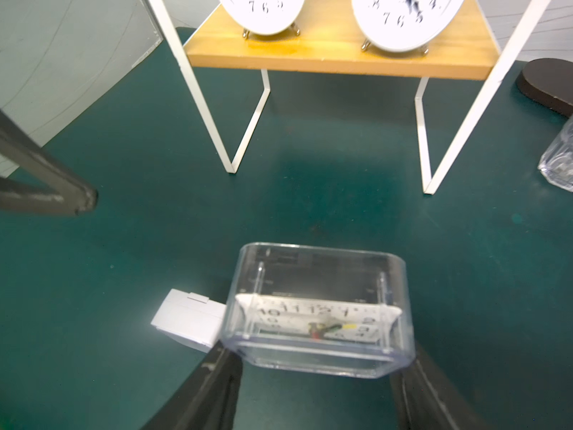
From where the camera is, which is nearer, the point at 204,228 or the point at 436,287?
the point at 436,287

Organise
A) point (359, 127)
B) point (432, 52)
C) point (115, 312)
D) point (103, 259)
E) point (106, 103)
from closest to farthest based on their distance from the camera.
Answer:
point (432, 52) < point (115, 312) < point (103, 259) < point (359, 127) < point (106, 103)

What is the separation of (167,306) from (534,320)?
14.18 inches

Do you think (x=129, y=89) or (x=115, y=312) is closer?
(x=115, y=312)

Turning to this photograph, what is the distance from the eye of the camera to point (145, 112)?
496mm

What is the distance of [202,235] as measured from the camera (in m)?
0.332

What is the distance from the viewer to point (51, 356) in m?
0.277

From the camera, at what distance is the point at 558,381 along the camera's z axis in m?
0.201

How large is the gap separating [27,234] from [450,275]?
1.817 feet

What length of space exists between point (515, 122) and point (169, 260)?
569 millimetres

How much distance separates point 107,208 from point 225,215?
0.177 meters

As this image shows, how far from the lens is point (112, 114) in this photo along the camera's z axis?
50.3cm

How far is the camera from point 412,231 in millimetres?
296

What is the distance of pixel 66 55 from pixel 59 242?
379mm

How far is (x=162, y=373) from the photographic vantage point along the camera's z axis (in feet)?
0.834

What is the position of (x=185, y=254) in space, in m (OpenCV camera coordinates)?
(-0.127, 0.046, 0.321)

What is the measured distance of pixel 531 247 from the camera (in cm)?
26.5

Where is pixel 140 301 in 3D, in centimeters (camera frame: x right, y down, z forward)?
(-16.6, 9.2, 29.6)

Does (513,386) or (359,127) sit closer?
(513,386)

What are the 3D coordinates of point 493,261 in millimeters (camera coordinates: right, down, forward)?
(243, 51, 263)

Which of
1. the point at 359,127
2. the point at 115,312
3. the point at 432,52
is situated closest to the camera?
the point at 432,52

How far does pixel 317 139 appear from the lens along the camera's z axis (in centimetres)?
40.4

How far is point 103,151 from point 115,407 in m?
0.370
